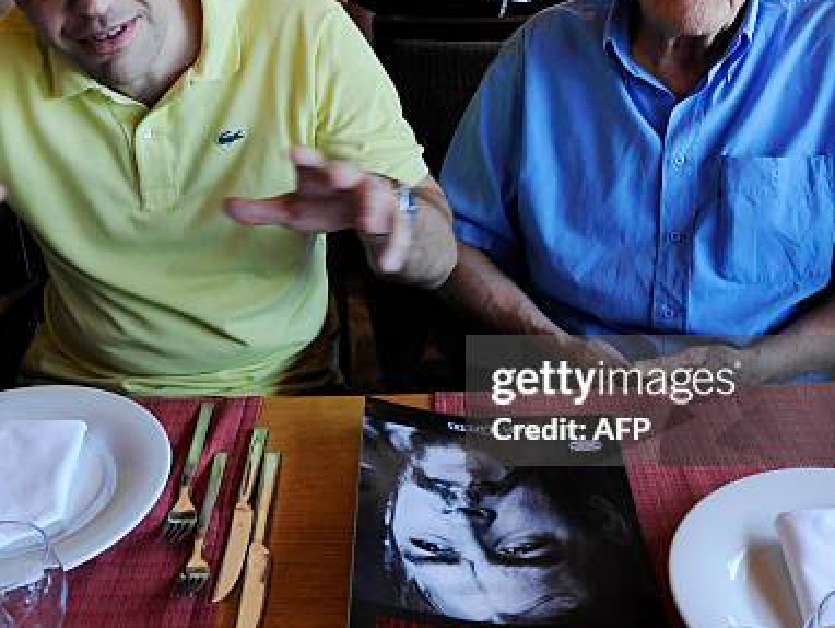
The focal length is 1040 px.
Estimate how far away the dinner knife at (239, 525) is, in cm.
103.8
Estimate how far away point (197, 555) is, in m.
1.003
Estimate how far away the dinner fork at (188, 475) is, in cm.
107.3
